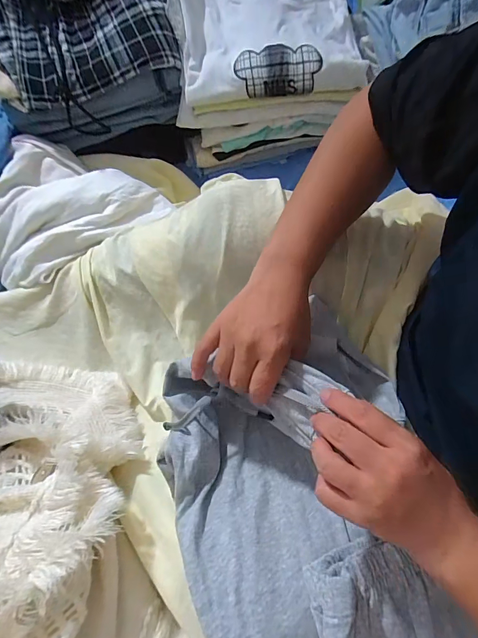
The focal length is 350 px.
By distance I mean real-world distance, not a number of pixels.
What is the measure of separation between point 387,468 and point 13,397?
1.367 feet

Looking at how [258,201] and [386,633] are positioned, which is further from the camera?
[258,201]

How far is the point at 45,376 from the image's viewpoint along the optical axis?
46.8 centimetres

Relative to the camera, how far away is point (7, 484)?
365mm

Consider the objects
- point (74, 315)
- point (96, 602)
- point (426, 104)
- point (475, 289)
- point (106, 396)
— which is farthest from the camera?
point (74, 315)

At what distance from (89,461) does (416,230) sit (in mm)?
448

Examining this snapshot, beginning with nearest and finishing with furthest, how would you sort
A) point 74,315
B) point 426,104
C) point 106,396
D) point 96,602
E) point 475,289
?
point 475,289
point 426,104
point 96,602
point 106,396
point 74,315

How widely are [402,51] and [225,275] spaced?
0.494 metres

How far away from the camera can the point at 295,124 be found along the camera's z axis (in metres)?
0.545

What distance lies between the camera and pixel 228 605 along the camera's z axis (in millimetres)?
289

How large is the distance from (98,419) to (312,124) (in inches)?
20.47

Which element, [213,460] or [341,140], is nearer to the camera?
[341,140]

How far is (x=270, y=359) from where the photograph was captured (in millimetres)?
295

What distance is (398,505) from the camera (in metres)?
0.220

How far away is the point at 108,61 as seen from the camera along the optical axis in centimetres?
48.9

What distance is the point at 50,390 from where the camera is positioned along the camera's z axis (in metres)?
0.458

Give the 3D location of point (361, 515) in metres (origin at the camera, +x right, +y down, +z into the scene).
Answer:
(0.085, 0.135, 0.232)

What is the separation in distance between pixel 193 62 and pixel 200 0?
0.088 m

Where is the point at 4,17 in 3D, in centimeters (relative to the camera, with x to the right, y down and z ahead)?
(-29.8, -39.0, 50.4)

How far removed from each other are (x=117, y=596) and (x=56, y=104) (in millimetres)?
577

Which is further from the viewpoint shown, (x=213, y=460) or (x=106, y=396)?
(x=106, y=396)

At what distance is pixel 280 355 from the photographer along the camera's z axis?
295mm

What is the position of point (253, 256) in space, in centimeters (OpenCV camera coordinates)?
(2.0, -7.0, 40.3)
